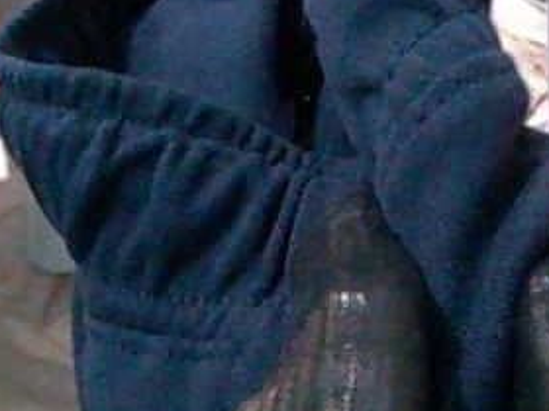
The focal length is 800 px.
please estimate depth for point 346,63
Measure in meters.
Approximately 0.080 m.

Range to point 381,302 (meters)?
I'd say 0.063 m.

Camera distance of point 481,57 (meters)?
It's about 0.072 m away.

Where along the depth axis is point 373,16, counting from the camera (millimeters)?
Its depth is about 78 mm.

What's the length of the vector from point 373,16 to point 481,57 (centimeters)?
Around 1.2 cm.

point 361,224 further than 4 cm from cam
yes

